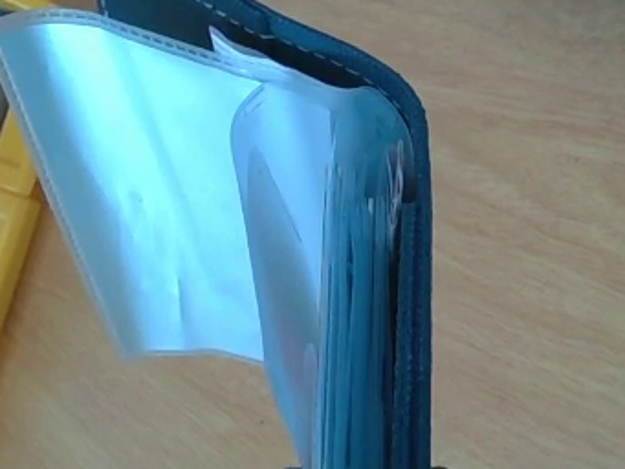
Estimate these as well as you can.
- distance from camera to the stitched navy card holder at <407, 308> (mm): 74
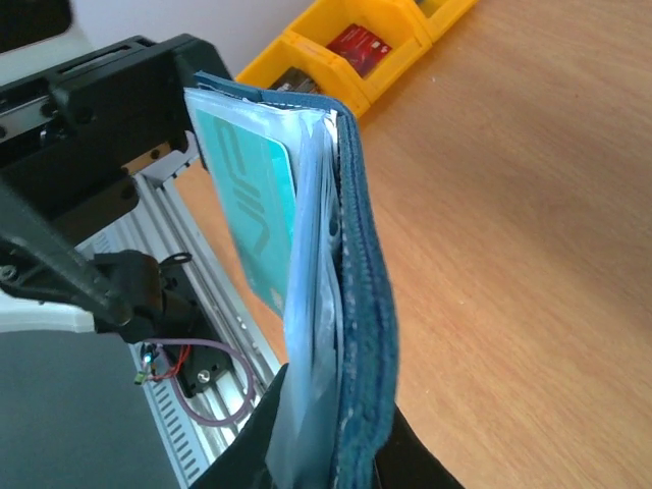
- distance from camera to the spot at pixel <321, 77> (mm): 571
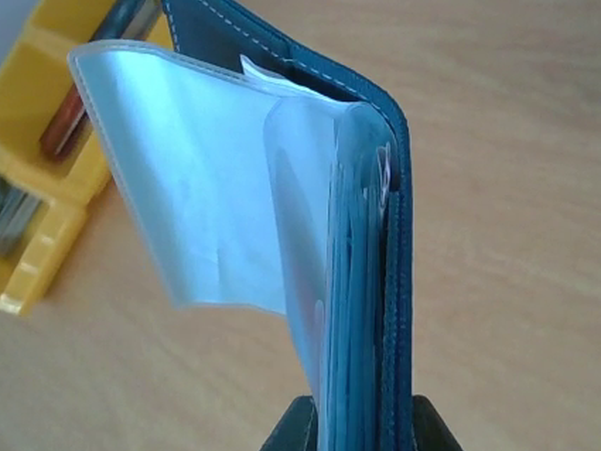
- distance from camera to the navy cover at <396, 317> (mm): 71
